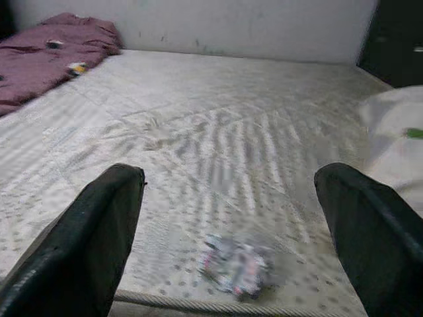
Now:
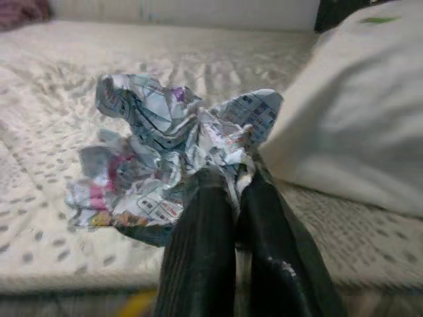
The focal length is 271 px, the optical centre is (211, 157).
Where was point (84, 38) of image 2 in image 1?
[159, 78]
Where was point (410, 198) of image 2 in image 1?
out of view
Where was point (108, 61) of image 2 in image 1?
[188, 109]
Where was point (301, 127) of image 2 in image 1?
hidden
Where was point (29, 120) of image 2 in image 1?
[160, 179]
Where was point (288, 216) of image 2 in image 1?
on the gripper
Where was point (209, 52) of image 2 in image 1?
[266, 97]
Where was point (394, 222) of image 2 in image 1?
out of view
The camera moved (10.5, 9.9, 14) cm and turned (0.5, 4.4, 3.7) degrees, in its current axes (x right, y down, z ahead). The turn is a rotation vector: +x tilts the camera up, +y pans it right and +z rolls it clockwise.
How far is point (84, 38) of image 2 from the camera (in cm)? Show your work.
Same point in image 1: (159, 78)
Lens distortion: small
With the camera's turn undone = (159, 78) rotated by (-0.5, -4.4, -3.7) degrees = (132, 83)
Shift in x = 132 - 84 = 48 px
Pixels from centre = 132 - 211 = -79 px
Depth = (focal length * move right - pixels from centre * move ahead) / shift = (271 * 10.5 - (-79) * 14) / 48 = (2845.5 - (-1106)) / 48 = 3951.5 / 48 = 82.3 cm
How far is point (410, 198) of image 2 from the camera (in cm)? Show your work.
Same point in image 1: out of view, so can't triangulate
Depth by eye: about 22.0 cm
